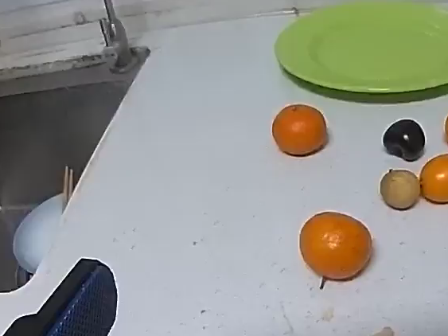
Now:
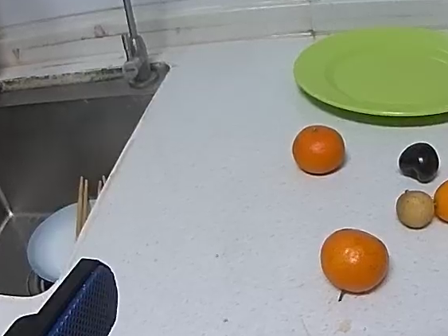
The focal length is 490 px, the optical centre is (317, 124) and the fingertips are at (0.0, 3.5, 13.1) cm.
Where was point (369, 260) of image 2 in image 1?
[351, 244]
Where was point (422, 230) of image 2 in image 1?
[407, 211]
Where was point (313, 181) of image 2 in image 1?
[294, 162]
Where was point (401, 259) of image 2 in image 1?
[386, 241]
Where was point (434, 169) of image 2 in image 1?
[419, 147]
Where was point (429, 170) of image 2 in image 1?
[414, 148]
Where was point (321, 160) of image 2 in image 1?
[302, 140]
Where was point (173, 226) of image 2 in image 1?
[151, 212]
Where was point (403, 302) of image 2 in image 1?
[390, 287]
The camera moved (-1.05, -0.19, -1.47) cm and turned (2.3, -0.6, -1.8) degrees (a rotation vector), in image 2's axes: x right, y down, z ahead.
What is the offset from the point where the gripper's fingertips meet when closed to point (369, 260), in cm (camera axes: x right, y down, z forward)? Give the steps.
In image 1: (351, 244)
Lens distortion: small
Without the rotation = (351, 244) rotated by (-2.3, 0.6, 1.8) degrees = (352, 266)
Parallax in x = 352 - 369 = -17 px
Pixels from centre = 352 - 317 = 35 px
Depth = (focal length * move right - pixels from centre * move ahead) / parallax = (490 * (-1.05) - 35 * (-1.47)) / (-17) = (-514.5 - (-51.45)) / (-17) = -463.05 / (-17) = 27.2 cm
Right of the camera ≈ 3.0 cm
Down from the camera ≈ 7.8 cm
Offset = (right, down, depth) - fingertips = (3.0, 7.8, 27.2) - (0.0, 3.5, 13.1) = (3.0, 4.3, 14.1) cm
Between the fingers? no
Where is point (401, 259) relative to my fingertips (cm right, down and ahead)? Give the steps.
In image 1: (386, 241)
Lens distortion: too large to triangulate
Estimated depth ≈ 30.5 cm
Right of the camera ≈ 5.4 cm
Down from the camera ≈ 8.7 cm
Offset = (right, down, depth) - fingertips = (5.4, 8.7, 30.5) - (0.0, 3.5, 13.1) = (5.4, 5.2, 17.4) cm
Between the fingers? no
